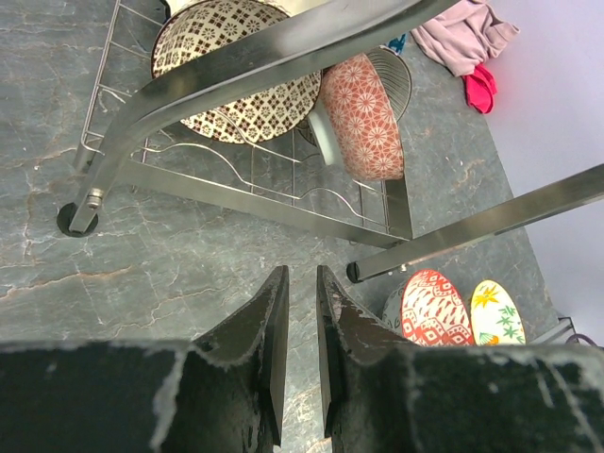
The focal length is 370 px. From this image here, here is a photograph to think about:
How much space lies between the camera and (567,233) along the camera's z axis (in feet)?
2.371

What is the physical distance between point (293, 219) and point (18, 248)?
17.6 cm

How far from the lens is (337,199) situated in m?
0.418

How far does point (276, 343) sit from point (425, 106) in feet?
2.073

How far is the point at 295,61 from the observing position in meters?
0.117

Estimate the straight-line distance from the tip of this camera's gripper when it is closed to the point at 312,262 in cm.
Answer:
21.8

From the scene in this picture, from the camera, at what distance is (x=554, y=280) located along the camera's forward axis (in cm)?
74.5

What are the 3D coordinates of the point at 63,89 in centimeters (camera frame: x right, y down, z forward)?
(-18.0, -10.1, 27.0)

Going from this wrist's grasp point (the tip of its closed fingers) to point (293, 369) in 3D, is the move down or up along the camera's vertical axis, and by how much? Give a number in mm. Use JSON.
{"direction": "down", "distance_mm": 104}

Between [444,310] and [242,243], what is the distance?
0.222 meters

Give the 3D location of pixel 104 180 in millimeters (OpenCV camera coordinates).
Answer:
(-103, -23, 186)

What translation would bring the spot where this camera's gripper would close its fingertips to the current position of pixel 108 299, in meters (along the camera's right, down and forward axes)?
(-0.131, 0.030, 0.096)

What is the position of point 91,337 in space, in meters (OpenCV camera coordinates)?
(-0.138, 0.071, 0.233)

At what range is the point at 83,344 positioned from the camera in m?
0.036

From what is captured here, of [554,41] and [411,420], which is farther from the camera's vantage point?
[554,41]

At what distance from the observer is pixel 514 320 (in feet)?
1.584

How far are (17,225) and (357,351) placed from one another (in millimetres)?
249

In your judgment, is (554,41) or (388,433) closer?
(388,433)

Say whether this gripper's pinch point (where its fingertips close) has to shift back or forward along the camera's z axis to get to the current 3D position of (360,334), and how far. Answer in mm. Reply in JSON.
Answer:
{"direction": "back", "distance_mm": 67}

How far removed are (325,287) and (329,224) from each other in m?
0.168

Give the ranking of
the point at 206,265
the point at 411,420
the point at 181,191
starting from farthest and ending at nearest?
the point at 206,265 → the point at 181,191 → the point at 411,420

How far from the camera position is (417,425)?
3.0cm

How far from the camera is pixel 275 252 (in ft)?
1.122

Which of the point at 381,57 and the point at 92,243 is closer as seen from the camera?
the point at 92,243

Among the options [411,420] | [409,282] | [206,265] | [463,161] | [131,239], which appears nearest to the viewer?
[411,420]

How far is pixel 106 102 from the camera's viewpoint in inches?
11.30

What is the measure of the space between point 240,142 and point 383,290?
0.231m
